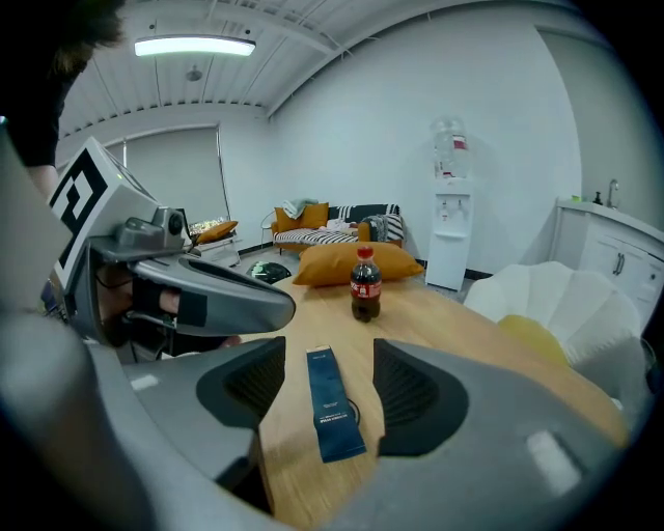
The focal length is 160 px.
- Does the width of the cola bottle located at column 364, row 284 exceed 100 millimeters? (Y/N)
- N
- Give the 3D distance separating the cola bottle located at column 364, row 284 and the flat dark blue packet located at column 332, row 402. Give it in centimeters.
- 18.9 centimeters
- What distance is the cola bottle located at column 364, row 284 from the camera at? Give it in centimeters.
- 27.5 centimeters
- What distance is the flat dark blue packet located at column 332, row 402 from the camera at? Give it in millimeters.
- 146 millimeters
